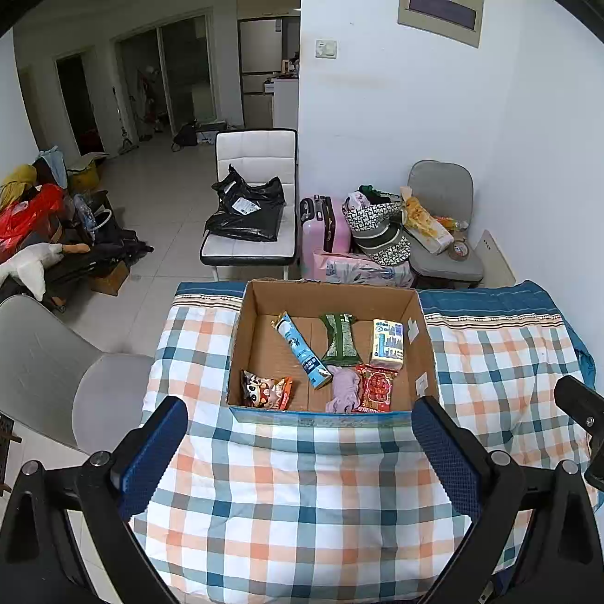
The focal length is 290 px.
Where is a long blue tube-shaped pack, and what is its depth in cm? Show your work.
Position in the image: (299, 349)
Opposite edges: (280, 315), (325, 385)
Apparent size = √((325 − 280)² + (385 − 315)²) = 83 px
Actual size ≈ 16.5 cm
Distance from the camera = focal length × actual size ÷ apparent size = 290 × 16.5 ÷ 83 = 57.7 cm
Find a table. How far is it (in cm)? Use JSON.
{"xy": [296, 511], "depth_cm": 37.2}
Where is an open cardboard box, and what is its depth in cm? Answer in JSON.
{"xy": [249, 335], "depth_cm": 53.9}
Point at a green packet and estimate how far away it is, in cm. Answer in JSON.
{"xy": [339, 338], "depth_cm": 52.6}
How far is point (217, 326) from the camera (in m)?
0.58
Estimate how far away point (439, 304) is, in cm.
63.7
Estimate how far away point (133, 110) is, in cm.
307.4
